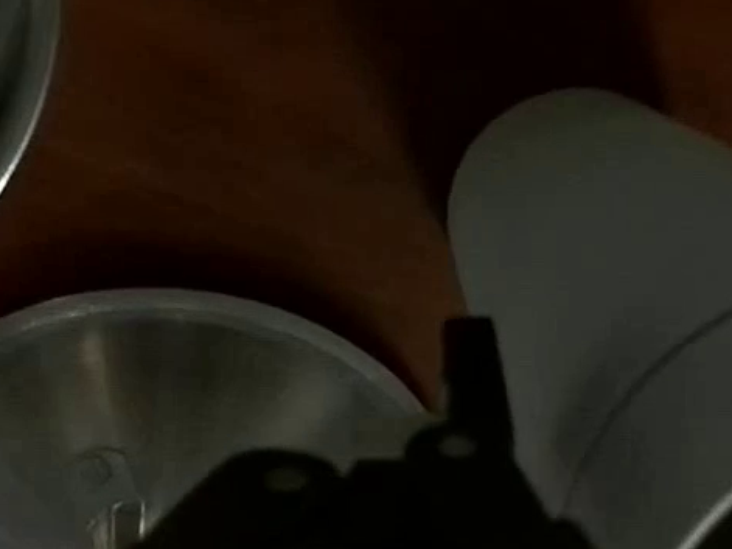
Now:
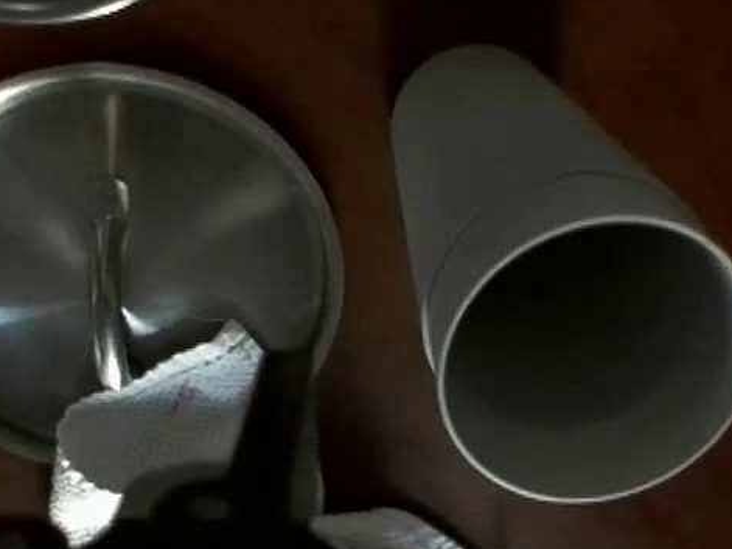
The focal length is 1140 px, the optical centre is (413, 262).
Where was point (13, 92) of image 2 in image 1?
out of view
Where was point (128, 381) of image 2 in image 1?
out of view
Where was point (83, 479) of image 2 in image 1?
out of view
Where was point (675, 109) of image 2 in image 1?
out of view
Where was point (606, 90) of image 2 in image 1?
out of view
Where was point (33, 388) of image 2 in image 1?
out of view
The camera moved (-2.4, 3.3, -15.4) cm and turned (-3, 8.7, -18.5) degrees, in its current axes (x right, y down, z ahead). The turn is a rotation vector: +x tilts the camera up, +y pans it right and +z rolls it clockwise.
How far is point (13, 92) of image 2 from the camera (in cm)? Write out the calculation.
In image 1: out of view, so can't triangulate
Depth by eye: about 44.5 cm
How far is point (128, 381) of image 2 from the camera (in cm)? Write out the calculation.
In image 1: out of view, so can't triangulate
Depth by eye: about 49.1 cm
